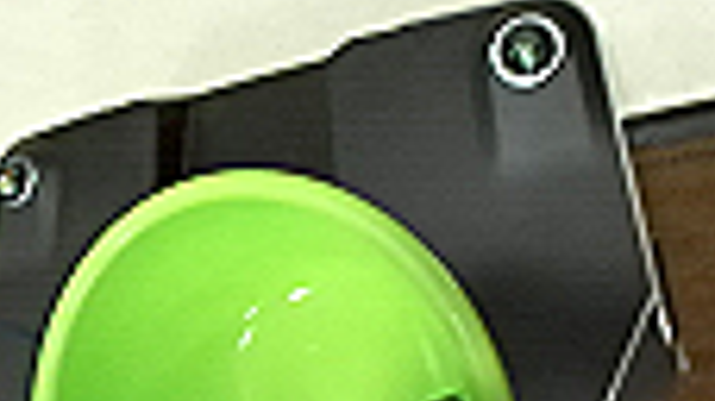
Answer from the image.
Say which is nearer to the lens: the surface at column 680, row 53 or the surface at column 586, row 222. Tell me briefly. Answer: That's the surface at column 586, row 222.
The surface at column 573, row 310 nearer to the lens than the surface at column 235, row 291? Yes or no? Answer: no
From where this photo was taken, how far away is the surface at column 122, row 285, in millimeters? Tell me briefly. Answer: Looks like 158 mm.
